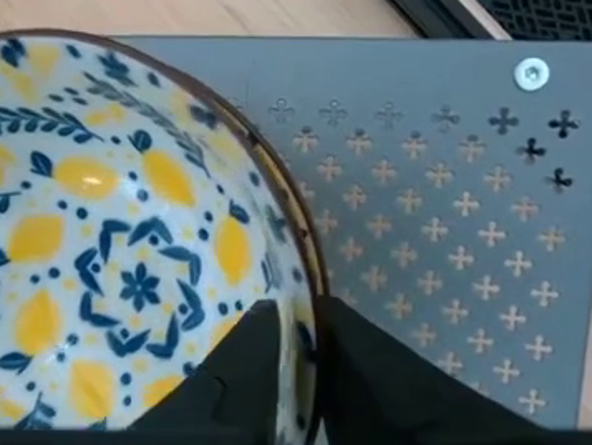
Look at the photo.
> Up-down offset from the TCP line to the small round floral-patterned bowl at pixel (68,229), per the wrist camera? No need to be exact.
up: 5 mm
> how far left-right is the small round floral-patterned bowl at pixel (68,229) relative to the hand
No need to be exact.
left: 56 mm
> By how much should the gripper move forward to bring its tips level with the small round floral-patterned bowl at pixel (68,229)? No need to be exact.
37 mm
